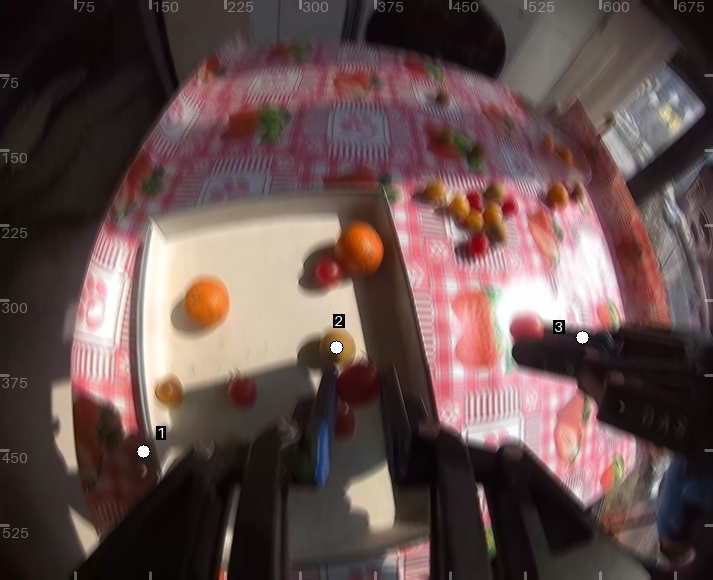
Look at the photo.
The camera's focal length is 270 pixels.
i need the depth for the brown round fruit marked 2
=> The camera's distance to the brown round fruit marked 2 comes out to 18.8 cm.
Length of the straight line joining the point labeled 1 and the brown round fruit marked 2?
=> The real-world distance between the point labeled 1 and the brown round fruit marked 2 is approximately 19.9 cm.
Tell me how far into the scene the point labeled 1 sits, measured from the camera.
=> The point labeled 1 lies at roughly 15.7 cm from the camera.
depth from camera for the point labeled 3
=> The depth at the point labeled 3 is 11.8 cm.
